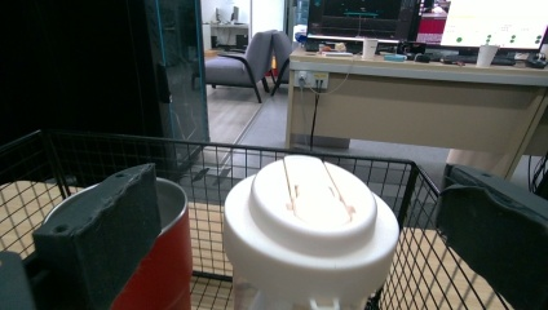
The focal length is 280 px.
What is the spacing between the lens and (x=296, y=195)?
0.127 metres

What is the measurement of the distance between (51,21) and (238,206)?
1.385 meters

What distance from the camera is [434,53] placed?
1.539 meters

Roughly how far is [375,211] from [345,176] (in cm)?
2.8

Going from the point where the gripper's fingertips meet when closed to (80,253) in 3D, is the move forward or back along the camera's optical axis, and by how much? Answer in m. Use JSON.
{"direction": "back", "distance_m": 0.057}

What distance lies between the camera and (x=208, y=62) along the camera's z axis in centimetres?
295.3

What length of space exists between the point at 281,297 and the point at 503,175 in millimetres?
1820

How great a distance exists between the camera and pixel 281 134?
230.3cm

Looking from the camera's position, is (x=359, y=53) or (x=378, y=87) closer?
(x=378, y=87)

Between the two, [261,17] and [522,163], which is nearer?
[522,163]

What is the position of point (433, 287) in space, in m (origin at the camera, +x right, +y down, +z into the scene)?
(0.176, 0.146, 0.306)

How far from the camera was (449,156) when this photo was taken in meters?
2.023

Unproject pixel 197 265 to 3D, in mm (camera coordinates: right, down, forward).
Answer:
(-87, 127, 321)

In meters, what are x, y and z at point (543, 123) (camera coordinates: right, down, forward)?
(1.318, -0.153, 1.363)

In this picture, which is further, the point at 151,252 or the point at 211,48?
the point at 211,48

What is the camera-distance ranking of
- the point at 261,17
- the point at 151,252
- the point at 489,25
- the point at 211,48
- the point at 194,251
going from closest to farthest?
the point at 151,252 → the point at 194,251 → the point at 489,25 → the point at 261,17 → the point at 211,48

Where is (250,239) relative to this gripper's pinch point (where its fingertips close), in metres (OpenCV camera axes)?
(-0.018, 0.028, 0.001)

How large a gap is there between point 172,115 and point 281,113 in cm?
149.0

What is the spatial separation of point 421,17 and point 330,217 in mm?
1866

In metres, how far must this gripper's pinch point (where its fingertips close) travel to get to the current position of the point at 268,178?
0.030

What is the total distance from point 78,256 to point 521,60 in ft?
6.763

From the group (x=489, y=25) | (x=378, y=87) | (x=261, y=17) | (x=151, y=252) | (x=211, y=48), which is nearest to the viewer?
(x=151, y=252)

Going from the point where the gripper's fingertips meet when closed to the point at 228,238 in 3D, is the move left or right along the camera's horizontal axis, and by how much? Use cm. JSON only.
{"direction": "left", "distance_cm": 2.9}

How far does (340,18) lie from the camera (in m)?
1.609

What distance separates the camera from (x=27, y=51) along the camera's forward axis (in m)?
1.087

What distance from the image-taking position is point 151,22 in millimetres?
1181

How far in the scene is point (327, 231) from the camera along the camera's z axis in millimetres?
107
